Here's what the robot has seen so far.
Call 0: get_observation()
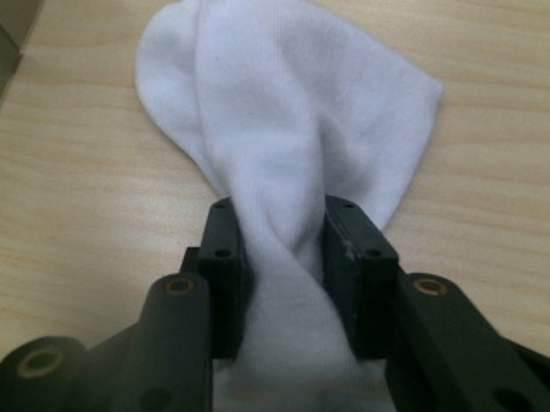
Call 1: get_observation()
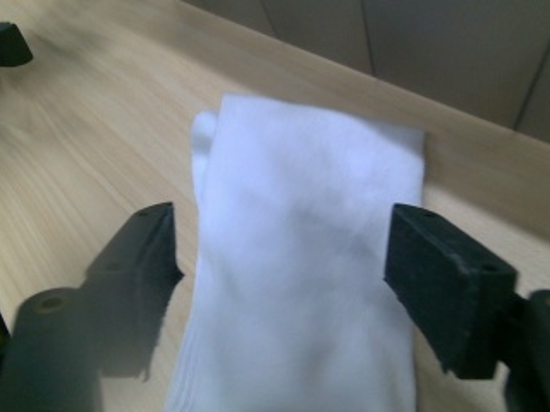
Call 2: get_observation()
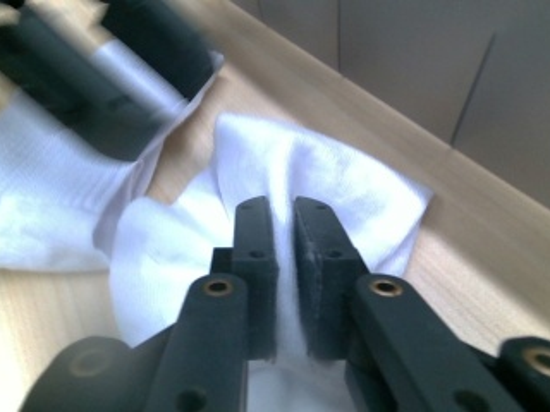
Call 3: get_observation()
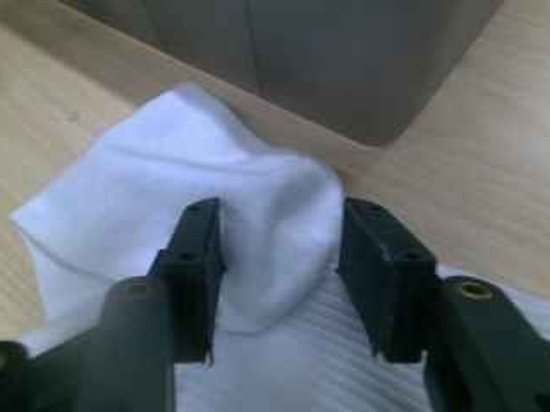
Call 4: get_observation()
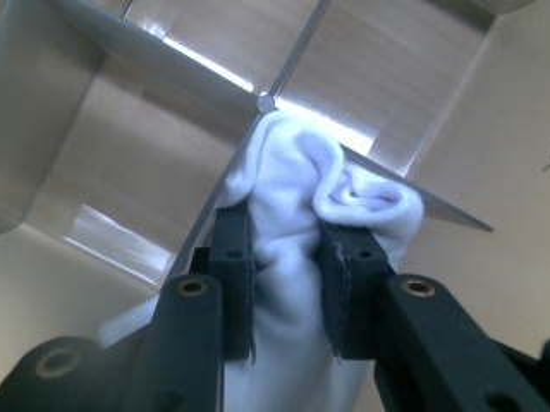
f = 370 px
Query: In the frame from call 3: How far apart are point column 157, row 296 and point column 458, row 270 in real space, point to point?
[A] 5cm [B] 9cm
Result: [B] 9cm
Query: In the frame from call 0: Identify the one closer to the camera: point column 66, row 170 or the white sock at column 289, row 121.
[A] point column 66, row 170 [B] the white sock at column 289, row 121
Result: [B] the white sock at column 289, row 121
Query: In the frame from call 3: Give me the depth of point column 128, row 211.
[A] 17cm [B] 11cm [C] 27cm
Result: [B] 11cm
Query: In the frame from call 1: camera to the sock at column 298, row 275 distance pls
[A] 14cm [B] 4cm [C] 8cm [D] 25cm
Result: [A] 14cm
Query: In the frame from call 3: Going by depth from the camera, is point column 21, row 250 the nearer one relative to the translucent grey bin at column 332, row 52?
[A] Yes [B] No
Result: [B] No
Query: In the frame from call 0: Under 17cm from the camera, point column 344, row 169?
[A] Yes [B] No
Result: [A] Yes
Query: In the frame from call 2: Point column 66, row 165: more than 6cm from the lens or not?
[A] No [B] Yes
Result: [B] Yes
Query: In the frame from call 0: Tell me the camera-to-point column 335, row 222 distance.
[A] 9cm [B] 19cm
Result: [A] 9cm
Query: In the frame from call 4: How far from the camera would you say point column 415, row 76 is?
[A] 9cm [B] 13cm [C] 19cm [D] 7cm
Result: [B] 13cm
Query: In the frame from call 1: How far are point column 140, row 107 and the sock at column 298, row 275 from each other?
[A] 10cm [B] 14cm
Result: [B] 14cm
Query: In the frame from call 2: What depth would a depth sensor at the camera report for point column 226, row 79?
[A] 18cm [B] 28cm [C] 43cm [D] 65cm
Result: [A] 18cm
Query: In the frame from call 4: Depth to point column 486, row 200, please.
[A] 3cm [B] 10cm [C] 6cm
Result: [B] 10cm
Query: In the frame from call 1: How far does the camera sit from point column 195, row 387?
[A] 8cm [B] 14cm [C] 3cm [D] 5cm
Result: [B] 14cm
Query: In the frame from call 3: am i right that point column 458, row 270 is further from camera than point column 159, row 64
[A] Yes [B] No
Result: [B] No
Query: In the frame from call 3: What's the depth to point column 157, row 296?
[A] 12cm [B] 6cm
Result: [B] 6cm
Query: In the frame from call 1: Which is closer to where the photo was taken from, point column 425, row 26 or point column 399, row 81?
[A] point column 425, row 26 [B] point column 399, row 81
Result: [A] point column 425, row 26
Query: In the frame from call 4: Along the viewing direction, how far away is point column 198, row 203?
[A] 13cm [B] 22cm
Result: [A] 13cm
